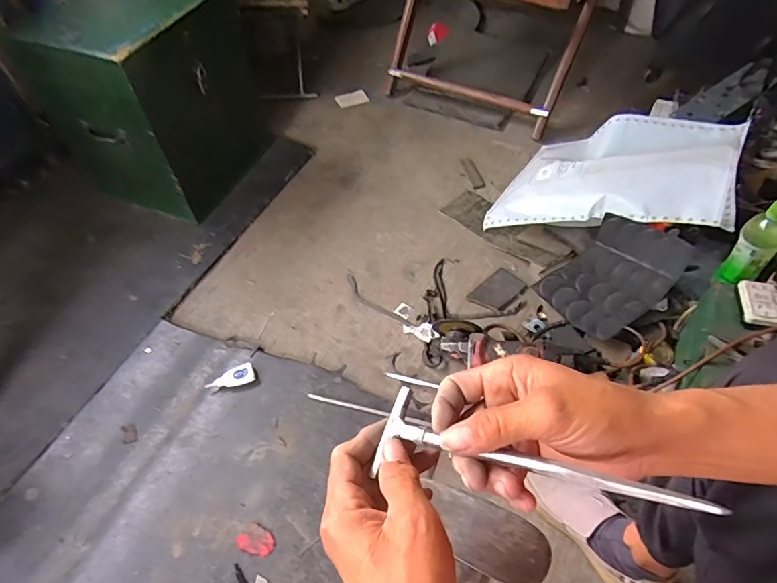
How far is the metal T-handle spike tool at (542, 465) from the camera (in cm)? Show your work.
Edges: (370, 472), (730, 510)
True size parallel to the image plane ≈ 21.0 cm
Apparent size = √((730 − 370)² + (510 − 472)²) = 362 px
Focal length ≈ 460 px
Depth = focal length × true size ÷ apparent size = 460 × 21.0 ÷ 362 = 26.7 cm
